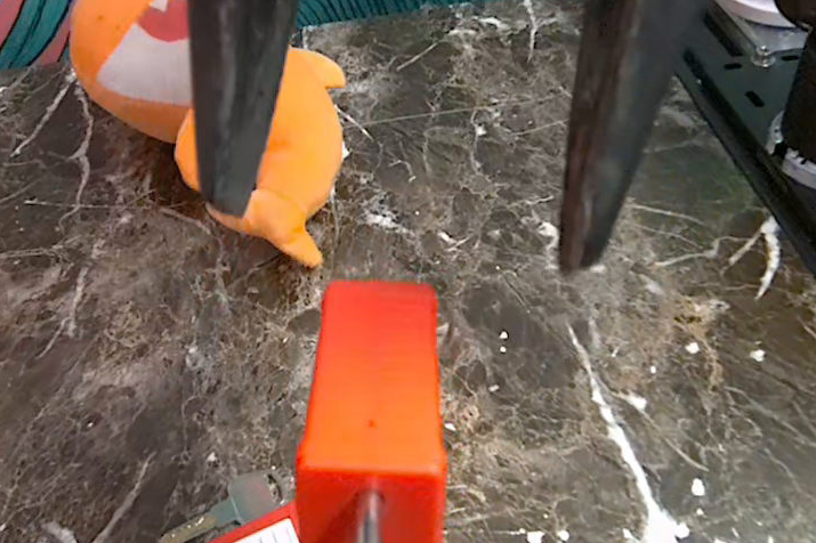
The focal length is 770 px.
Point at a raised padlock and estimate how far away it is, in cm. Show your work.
Location: (372, 446)
Edges: (296, 463), (446, 470)
Size in pixels = √((446 − 296)² + (470 − 463)²) = 150 px
True size ≈ 2.0 cm
Distance from the camera = focal length × true size / size in pixels = 770 × 2.0 / 150 = 10.3 cm
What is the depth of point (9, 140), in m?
0.518
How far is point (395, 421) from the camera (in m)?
0.109
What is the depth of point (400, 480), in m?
0.102
